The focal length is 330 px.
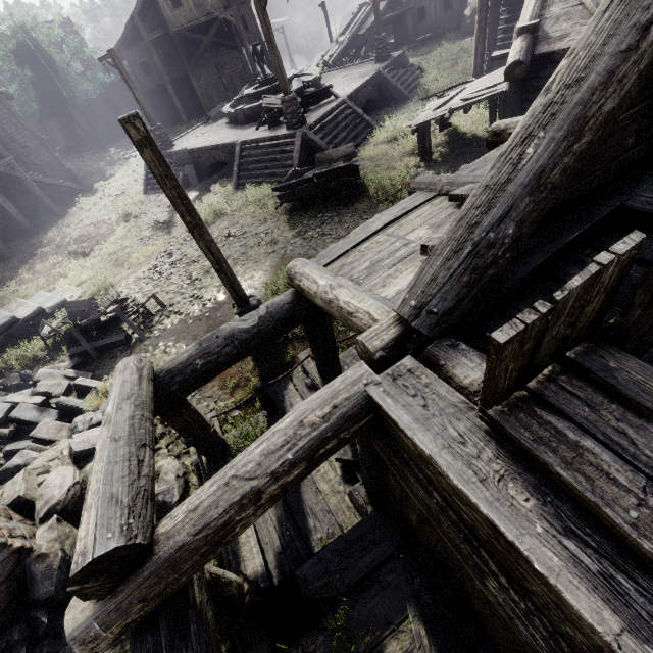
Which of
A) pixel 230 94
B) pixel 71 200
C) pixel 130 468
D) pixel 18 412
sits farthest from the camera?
pixel 230 94

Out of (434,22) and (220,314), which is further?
(434,22)

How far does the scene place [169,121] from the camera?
34.8 meters

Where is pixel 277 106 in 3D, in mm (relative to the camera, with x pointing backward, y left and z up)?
(-15867, 2405, 10686)

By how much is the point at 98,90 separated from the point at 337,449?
4577 cm

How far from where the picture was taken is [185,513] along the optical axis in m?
2.06

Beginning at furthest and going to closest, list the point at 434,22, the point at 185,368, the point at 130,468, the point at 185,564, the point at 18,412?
the point at 434,22, the point at 18,412, the point at 185,368, the point at 130,468, the point at 185,564

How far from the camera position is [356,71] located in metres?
19.7

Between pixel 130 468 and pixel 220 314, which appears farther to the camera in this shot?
pixel 220 314

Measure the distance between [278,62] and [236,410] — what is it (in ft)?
45.1

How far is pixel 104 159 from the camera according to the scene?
29.3 metres

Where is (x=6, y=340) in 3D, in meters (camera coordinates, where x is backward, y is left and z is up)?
(-10.98, 10.76, -0.46)

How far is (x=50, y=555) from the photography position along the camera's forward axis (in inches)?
175

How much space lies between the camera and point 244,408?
260 inches

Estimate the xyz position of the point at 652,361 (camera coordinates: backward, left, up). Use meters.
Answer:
(-1.89, -1.88, -0.20)

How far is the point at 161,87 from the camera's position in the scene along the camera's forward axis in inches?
1296

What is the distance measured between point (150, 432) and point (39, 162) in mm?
28213

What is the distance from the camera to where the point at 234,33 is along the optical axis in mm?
28000

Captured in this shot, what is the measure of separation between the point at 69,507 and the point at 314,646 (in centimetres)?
422

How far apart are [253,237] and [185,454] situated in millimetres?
7932

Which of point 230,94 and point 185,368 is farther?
point 230,94

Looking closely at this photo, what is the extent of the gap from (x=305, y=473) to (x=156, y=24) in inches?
1798

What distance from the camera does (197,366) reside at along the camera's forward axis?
4059 mm
